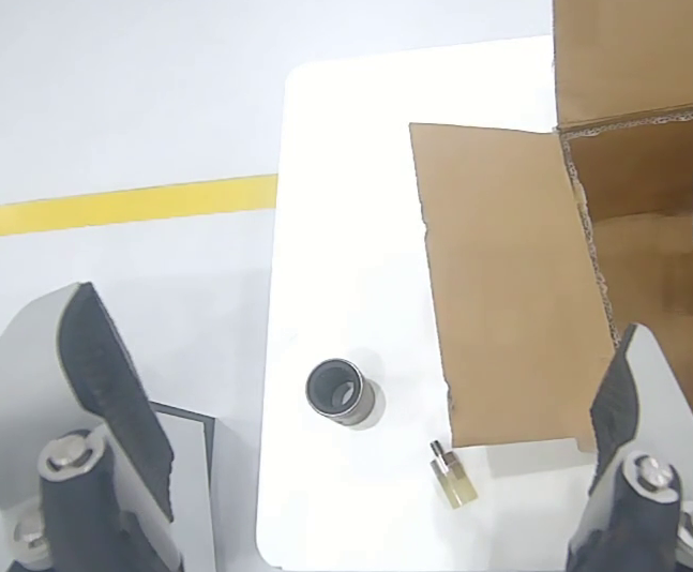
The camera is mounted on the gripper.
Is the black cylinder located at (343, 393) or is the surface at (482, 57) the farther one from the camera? The surface at (482, 57).
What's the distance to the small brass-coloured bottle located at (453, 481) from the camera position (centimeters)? 45.3cm.
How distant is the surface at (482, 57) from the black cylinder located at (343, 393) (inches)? 17.7in.
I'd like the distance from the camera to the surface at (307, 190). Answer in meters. 0.604m.
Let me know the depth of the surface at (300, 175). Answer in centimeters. 61.3cm.
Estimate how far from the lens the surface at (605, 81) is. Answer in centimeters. 37.0cm.
